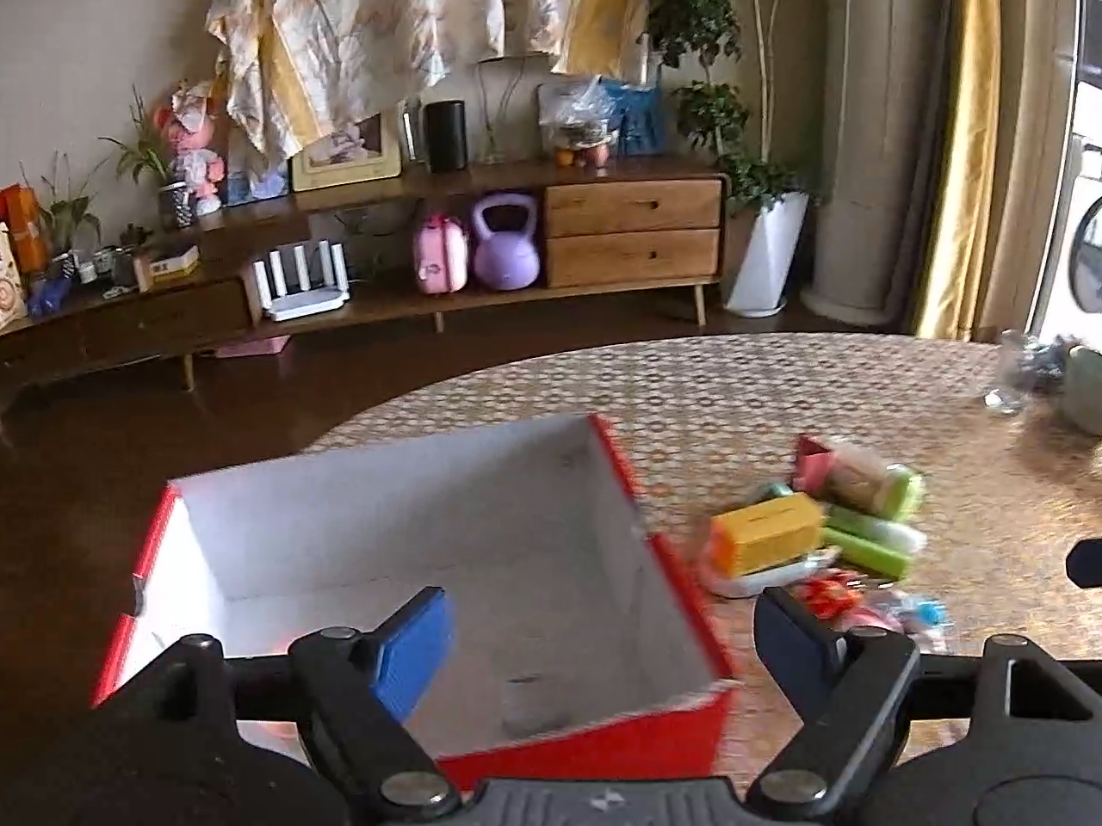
Q: Length of the yellow box at column 771, row 533 (longest side), in centimetres?
A: Around 8.2 cm, longest side.
Q: Guess how far the yellow box at column 771, row 533 is from the lens. [centimetres]
A: The yellow box at column 771, row 533 sits about 41.0 cm away.
Q: the yellow box at column 771, row 533 how wide
[centimetres]
A: That'd be about 4.3 cm.
